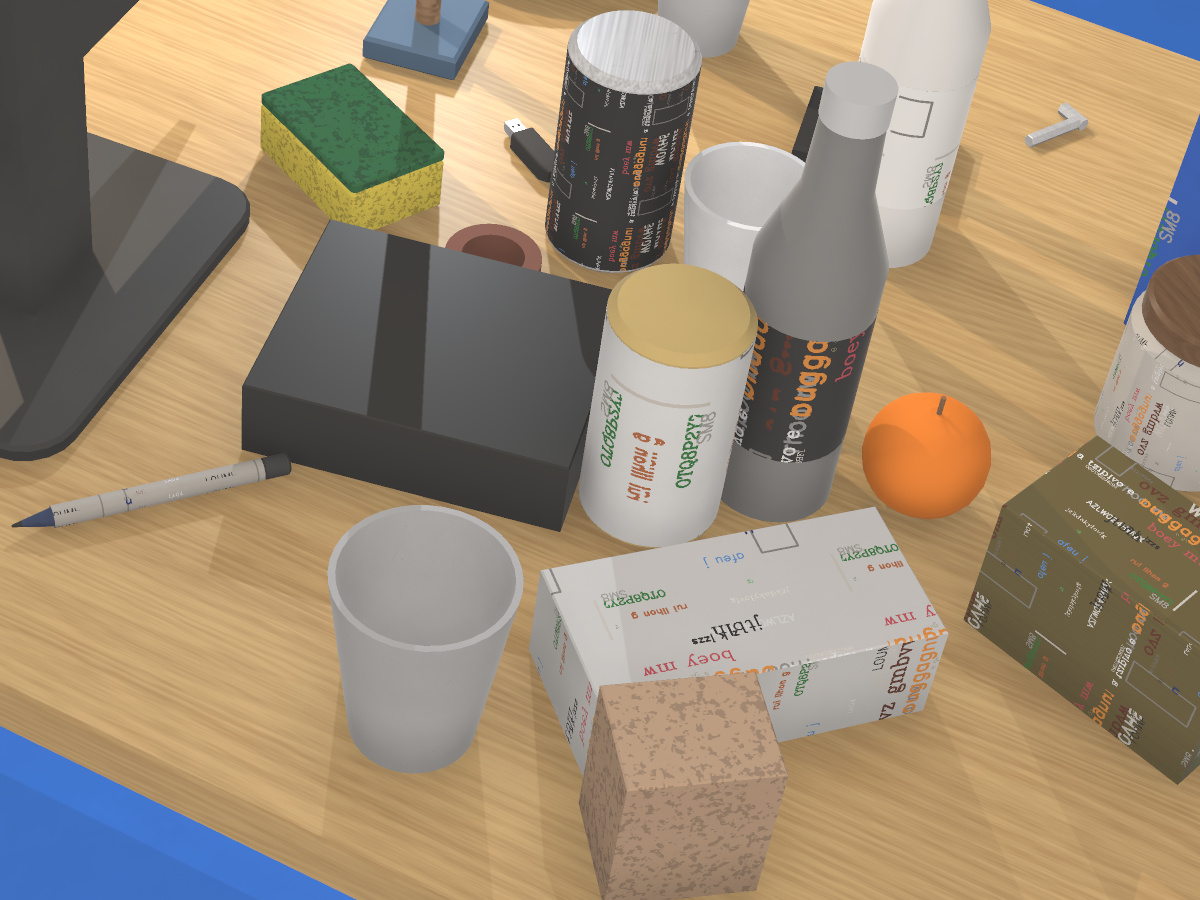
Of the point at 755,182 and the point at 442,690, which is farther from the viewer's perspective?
the point at 755,182

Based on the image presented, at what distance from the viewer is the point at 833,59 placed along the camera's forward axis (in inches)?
54.35

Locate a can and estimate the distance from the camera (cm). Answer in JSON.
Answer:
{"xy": [666, 404], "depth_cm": 102.1}

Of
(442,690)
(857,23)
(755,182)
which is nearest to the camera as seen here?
(442,690)

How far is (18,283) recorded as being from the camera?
112.7 cm

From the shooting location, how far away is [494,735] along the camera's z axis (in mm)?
1005

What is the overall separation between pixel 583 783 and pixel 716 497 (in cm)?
17.2

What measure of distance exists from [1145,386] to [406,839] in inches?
16.40

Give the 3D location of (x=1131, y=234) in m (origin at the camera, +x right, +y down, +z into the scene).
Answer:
(0.290, -0.118, 1.297)

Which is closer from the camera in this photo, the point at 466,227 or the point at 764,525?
the point at 764,525

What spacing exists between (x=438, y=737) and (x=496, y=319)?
240 millimetres

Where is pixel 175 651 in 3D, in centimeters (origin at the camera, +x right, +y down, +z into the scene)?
(-18.1, 8.6, 101.7)

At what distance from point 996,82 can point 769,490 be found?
0.399m

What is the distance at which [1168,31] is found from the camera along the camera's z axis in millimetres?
3038

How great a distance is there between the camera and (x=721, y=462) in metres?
1.066

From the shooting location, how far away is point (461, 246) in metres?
1.196

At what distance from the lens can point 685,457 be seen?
1.045 m

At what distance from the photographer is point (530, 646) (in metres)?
1.036
